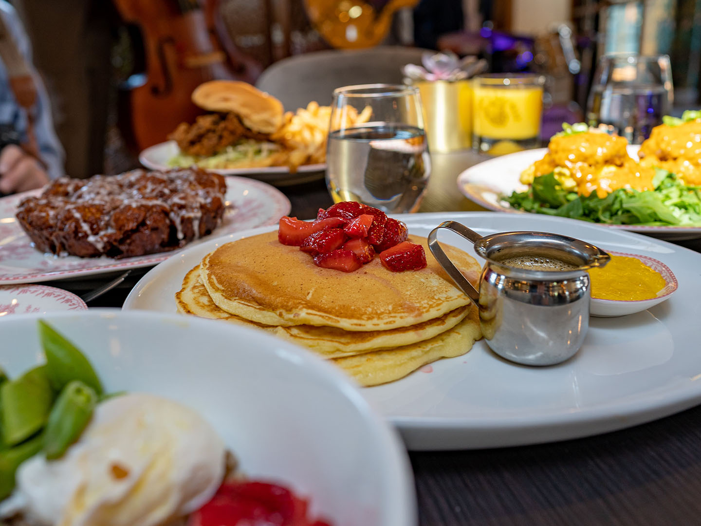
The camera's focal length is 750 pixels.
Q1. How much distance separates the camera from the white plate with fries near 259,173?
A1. 694 mm

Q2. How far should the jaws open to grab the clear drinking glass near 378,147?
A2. 90 mm

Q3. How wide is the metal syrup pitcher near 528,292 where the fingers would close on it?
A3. 90 mm

